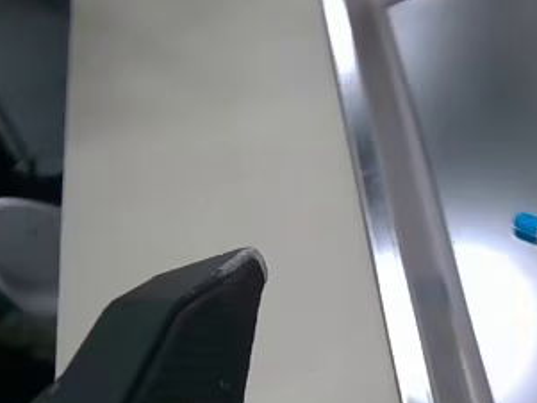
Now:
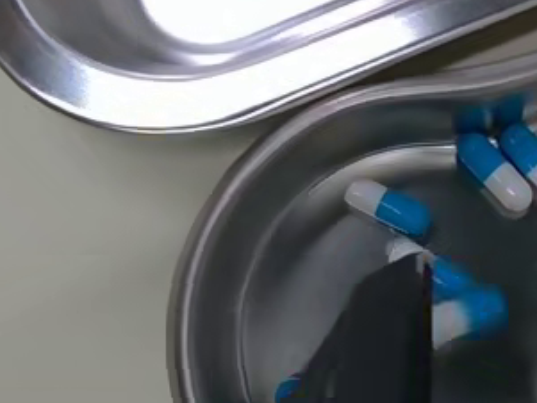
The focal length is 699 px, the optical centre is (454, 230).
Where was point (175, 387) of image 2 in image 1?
out of view
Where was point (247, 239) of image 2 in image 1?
out of view
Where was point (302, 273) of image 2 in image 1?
out of view
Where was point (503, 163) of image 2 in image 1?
out of view
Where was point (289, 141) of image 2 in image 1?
out of view
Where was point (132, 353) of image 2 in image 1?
out of view
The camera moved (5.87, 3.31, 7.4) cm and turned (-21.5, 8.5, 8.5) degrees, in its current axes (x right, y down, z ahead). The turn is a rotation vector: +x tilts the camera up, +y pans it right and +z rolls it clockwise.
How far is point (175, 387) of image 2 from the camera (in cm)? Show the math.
Same point in image 1: out of view, so can't triangulate
Depth by eye ≈ 12.4 cm
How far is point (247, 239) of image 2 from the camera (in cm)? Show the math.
Same point in image 1: out of view, so can't triangulate
Depth by eye ≈ 14.0 cm
